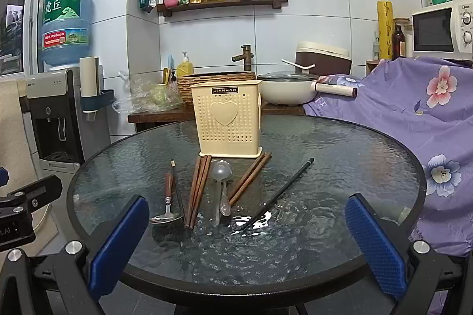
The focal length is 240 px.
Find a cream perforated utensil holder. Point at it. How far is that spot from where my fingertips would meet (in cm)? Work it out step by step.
Where the fingertips would meet: pixel (247, 192), depth ≈ 12.9 cm
Cream perforated utensil holder: pixel (227, 107), depth ≈ 48.9 cm
Ahead = object depth - fingertip depth = 48.9 - 12.9 = 36.0 cm
Right of the fingertips ≈ -3.8 cm
Down from the fingertips ≈ -7.1 cm
Distance = √(ahead² + right² + down²) = √(36.0² + (-3.8)² + (-7.1)²) = 36.9 cm
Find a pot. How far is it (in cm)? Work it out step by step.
Location: (282, 88)
Opposite edges: (307, 73), (307, 102)
Span in the image = 102 - 73 = 29 px
Actual span ≈ 12.3 cm
Depth = focal length · actual span / span in the image = 240 · 12.3 / 29 = 101.8 cm
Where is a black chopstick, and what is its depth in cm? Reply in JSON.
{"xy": [270, 202], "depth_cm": 33.9}
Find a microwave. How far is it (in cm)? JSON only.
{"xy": [444, 27], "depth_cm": 69.7}
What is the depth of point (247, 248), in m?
0.25
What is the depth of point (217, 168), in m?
0.43
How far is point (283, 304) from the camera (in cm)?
18.4
